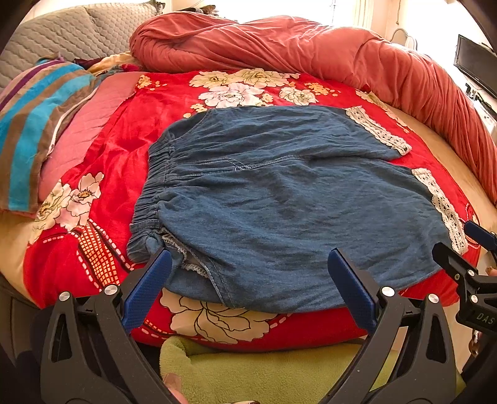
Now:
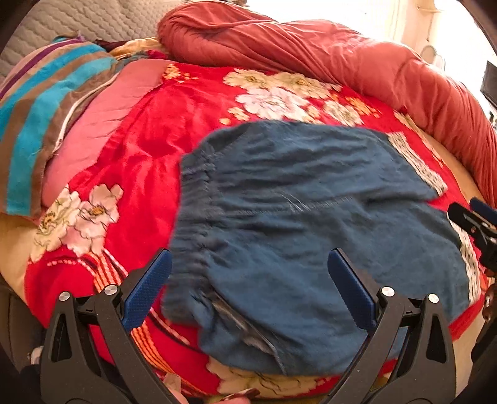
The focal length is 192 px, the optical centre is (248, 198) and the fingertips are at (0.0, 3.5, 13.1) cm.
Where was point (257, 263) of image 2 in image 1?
[200, 207]
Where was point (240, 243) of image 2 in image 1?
[187, 194]
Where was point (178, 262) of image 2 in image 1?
[141, 213]
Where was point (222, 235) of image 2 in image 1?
[173, 189]
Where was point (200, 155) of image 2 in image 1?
[164, 142]
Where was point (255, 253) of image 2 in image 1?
[200, 201]
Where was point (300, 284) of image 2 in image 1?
[238, 223]
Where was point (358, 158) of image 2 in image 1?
[305, 128]
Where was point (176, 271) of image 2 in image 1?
[138, 219]
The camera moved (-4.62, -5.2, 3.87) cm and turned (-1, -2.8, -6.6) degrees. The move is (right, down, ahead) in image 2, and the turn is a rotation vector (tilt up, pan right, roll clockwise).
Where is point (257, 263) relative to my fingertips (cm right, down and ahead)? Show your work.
Same point in image 1: (200, 207)
Lens distortion: small
With the camera's turn undone = (200, 207) rotated by (1, 2.8, 6.6) degrees = (209, 199)
Parallax in y = 199 - 263 = -64 px
Pixels from centre = 199 - 198 = 1 px
Depth = (focal length · move down - pixels from centre · move ahead) / parallax = (192 · (-5.2) - 1 · 3.87) / (-64) = (-998.4 - 3.87) / (-64) = -1002.27 / (-64) = 15.7 cm
Right of the camera ≈ 0.8 cm
Down from the camera ≈ 5.5 cm
Offset = (right, down, depth) - fingertips = (0.8, 5.5, 15.7) - (0.0, 3.5, 13.1) = (0.8, 2.0, 2.6) cm
Between the fingers? no
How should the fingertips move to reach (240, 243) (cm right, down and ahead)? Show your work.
Same point in image 1: (187, 194)
Lens distortion: small
With the camera's turn undone = (187, 194) rotated by (1, 2.8, 6.6) degrees = (198, 184)
Parallax in y = 184 - 243 = -59 px
Pixels from centre = 184 - 198 = -14 px
Depth = (focal length · move down - pixels from centre · move ahead) / parallax = (192 · (-5.2) - (-14) · 3.87) / (-59) = (-998.4 - (-54.18)) / (-59) = -944.22 / (-59) = 16.0 cm
Right of the camera = (x - centre x) · depth / focal length = (240 - 248) · 16.0 / 192 = -0.7 cm
Down from the camera = (y - centre y) · depth / focal length = (243 - 198) · 16.0 / 192 = 3.8 cm
Offset = (right, down, depth) - fingertips = (-0.7, 3.8, 16.0) - (0.0, 3.5, 13.1) = (-0.7, 0.3, 2.9) cm
Between the fingers? no
